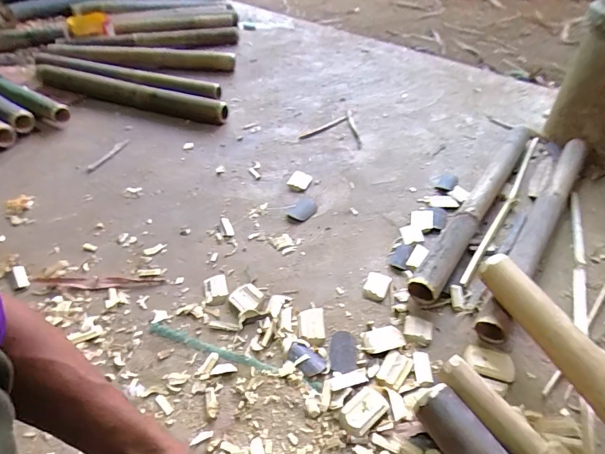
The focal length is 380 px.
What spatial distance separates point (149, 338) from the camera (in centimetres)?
59.0

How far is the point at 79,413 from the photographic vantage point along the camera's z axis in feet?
1.174

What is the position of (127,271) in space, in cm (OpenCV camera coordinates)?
(-31.9, 8.1, 69.3)

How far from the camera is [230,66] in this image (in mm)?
1277

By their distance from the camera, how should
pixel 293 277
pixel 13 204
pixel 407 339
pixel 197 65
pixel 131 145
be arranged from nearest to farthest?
pixel 407 339 → pixel 293 277 → pixel 13 204 → pixel 131 145 → pixel 197 65

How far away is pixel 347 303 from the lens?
0.642 m

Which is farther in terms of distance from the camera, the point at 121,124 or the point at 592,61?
the point at 121,124

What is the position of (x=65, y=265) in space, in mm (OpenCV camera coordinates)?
(-440, 71, 704)

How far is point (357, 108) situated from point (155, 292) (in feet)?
2.561

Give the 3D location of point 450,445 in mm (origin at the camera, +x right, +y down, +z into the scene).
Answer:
(170, 251, 438)

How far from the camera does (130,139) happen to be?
987 millimetres

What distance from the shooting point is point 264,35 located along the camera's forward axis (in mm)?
1435

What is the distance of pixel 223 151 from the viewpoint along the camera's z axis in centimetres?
95.9

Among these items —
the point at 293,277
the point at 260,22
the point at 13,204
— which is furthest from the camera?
the point at 260,22

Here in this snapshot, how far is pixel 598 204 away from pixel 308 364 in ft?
2.345

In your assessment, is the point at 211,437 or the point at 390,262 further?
the point at 390,262

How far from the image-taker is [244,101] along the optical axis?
1127 mm

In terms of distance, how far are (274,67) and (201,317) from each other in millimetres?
944

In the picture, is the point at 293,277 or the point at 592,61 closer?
the point at 293,277

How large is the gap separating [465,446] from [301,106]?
0.919 metres

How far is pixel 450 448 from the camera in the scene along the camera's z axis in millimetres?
438

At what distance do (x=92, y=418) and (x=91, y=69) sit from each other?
109.2 cm

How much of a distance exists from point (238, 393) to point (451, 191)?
23.89 inches
